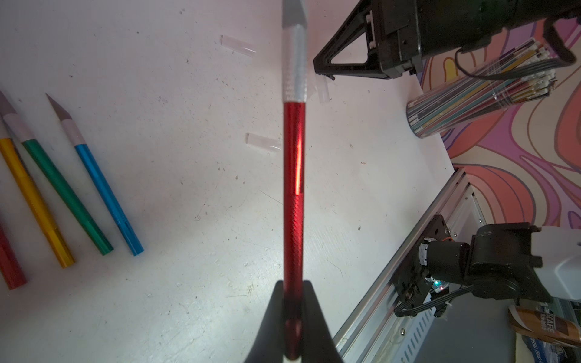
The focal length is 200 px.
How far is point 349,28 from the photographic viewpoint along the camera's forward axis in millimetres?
203

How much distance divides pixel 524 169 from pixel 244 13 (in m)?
0.63

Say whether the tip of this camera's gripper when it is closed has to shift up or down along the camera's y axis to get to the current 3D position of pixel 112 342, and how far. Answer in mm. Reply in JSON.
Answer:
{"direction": "down", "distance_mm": 65}

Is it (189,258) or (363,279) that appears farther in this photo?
(363,279)

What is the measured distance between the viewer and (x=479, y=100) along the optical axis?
0.34 metres

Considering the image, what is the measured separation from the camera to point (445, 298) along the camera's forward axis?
299 millimetres

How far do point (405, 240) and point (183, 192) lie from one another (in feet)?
1.16

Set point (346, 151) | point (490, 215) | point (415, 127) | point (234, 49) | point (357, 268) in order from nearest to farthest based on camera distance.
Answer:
1. point (234, 49)
2. point (357, 268)
3. point (346, 151)
4. point (415, 127)
5. point (490, 215)

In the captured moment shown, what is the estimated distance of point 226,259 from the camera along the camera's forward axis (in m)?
0.20

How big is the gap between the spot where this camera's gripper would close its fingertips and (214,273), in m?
0.13

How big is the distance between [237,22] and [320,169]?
0.21 meters

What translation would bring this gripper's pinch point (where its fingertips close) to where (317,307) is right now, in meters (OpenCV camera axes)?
(0.010, -0.005, -0.019)

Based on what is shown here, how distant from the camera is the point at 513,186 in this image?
470 millimetres

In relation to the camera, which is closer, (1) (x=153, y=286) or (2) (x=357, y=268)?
(1) (x=153, y=286)

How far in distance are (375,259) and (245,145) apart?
9.77 inches

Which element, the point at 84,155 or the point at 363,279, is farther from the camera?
the point at 363,279

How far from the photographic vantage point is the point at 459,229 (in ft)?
1.49

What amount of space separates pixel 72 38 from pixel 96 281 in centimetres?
18.8

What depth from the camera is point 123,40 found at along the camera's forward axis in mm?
189

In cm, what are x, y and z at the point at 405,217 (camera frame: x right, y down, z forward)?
(20.7, 6.7, 36.7)

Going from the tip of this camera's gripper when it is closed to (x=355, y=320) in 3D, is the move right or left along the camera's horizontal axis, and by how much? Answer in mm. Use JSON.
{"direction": "right", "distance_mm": 84}

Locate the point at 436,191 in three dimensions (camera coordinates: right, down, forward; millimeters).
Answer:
(315, 26, 440)

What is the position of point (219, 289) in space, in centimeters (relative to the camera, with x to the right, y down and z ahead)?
(-6.9, 10.0, 19.5)

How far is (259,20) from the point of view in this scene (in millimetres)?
274

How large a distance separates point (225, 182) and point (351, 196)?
186 millimetres

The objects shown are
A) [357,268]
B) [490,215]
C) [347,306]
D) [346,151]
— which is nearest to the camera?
[347,306]

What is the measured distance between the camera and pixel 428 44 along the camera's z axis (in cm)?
17.1
